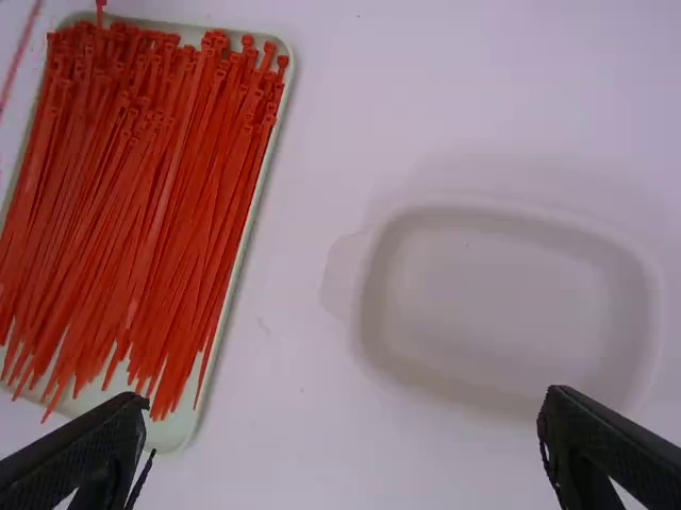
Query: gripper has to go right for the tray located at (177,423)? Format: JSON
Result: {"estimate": false}
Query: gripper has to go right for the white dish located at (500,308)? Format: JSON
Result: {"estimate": true}
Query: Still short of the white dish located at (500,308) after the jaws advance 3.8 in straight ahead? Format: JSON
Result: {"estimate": true}
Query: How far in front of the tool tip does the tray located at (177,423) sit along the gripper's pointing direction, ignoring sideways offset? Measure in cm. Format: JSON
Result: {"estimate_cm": 19}
